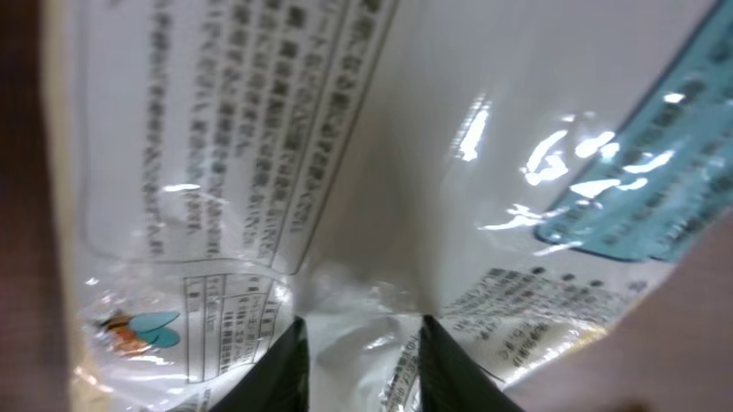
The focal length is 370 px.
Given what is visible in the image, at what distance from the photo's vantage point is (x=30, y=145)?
0.272 feet

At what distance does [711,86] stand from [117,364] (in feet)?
0.572

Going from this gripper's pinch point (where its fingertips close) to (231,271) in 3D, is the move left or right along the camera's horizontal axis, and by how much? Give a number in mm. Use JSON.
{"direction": "left", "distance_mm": 35}

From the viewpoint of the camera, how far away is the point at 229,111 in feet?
0.266

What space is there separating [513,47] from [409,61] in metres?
0.022

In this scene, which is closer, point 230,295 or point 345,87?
point 345,87

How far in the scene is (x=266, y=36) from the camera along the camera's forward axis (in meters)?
0.074

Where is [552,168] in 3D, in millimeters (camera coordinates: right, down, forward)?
(46, -9, 92)

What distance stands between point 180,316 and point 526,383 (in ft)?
0.382

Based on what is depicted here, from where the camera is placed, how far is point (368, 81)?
80 mm

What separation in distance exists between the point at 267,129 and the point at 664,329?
137mm

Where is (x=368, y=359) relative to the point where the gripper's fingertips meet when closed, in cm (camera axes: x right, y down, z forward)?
(0.1, 1.6, 2.5)

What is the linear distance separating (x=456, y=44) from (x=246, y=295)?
0.272ft

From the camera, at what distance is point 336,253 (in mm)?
103

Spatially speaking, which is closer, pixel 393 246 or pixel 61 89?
pixel 61 89

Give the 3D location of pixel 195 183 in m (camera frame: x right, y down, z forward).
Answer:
(-0.041, -0.005, 0.087)

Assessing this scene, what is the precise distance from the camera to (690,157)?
91 mm

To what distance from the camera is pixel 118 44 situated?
0.072 metres

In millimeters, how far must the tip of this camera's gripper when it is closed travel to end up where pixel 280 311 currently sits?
29

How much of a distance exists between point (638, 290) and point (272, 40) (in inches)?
4.83

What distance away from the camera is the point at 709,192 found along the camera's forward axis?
0.096 meters

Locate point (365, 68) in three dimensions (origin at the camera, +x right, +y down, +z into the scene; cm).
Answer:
(0.0, -2.9, 7.8)

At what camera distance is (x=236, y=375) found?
120 mm

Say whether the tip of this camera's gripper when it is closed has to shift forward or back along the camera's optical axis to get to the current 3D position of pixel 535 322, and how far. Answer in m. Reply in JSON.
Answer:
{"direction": "forward", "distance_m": 0.021}
